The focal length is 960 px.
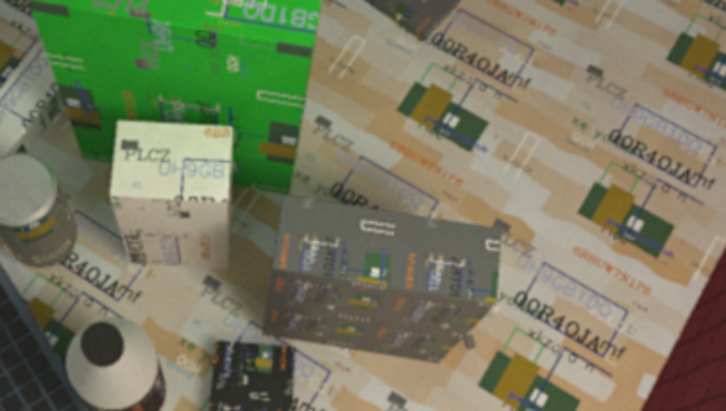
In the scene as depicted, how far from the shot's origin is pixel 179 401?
0.84 m

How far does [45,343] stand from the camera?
826 mm

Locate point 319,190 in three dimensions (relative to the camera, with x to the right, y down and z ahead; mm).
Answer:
(-42, -14, 930)

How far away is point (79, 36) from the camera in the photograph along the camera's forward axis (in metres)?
0.70

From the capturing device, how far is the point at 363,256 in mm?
698

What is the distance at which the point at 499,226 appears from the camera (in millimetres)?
940

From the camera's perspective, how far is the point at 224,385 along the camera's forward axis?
0.82 m

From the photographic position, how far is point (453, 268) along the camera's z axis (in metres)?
0.70

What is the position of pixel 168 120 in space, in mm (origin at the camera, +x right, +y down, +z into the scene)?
(-165, -73, 808)

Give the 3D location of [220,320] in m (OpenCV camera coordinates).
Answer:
(-0.130, 0.106, 0.870)

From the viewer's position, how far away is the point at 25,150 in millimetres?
900

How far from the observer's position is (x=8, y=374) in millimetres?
812
